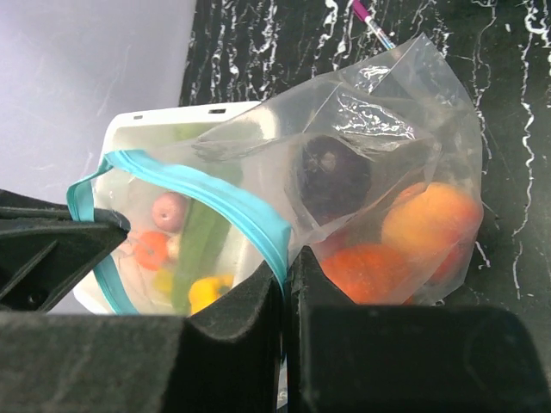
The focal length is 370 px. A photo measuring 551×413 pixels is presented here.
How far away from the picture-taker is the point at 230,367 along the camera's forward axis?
5.0cm

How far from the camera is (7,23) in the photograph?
2.096 ft

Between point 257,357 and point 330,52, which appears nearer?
point 257,357

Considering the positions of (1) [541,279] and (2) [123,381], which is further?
(1) [541,279]

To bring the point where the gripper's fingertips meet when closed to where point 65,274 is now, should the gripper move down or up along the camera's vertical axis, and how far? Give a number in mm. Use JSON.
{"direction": "down", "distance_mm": 20}

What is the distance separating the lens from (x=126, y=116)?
0.631 m

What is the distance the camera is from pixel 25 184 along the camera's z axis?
66.4 cm

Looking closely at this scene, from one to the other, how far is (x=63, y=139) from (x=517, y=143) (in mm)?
715

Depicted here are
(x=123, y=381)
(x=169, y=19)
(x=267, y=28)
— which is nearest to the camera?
(x=123, y=381)

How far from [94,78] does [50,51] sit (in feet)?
0.253

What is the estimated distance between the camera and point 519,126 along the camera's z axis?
1.146 feet

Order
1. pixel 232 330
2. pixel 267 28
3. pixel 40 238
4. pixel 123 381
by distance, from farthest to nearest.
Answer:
pixel 267 28, pixel 40 238, pixel 232 330, pixel 123 381

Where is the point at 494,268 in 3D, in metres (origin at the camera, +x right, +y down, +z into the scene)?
(0.213, 0.061, 0.343)

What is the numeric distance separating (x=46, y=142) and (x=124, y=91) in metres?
0.177

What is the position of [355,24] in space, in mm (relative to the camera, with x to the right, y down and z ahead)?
(114, -257, 518)

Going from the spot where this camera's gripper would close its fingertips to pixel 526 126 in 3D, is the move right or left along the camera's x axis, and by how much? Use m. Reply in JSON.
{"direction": "right", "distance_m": 0.242}

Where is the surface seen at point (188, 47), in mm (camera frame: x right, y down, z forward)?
(-188, -347, 836)

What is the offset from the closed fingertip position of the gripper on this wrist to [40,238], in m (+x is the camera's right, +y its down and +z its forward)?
(-0.131, -0.001, 0.062)

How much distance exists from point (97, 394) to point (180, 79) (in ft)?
2.886

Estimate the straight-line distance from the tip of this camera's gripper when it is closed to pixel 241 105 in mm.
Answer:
310

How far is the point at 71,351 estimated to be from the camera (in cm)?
3.3

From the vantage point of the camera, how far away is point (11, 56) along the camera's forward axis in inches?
25.35

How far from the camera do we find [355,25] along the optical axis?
520 mm

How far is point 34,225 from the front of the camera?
20.7 cm

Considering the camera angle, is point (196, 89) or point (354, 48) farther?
point (196, 89)

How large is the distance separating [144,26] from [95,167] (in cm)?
31.1

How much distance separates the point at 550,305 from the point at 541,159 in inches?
5.31
